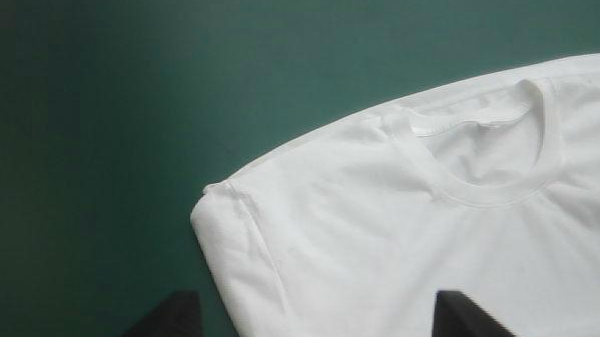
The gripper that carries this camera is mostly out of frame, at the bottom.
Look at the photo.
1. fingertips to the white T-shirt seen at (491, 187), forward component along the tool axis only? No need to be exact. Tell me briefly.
318 millimeters.
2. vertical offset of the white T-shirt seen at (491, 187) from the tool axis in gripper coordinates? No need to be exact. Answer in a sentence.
The gripper should go 80 millimeters down.
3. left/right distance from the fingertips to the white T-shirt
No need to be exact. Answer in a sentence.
My estimate is 158 millimeters to the right.
